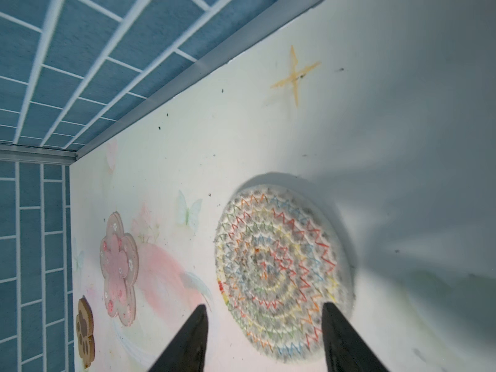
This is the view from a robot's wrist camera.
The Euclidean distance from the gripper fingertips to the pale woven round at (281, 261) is 1.8 inches.
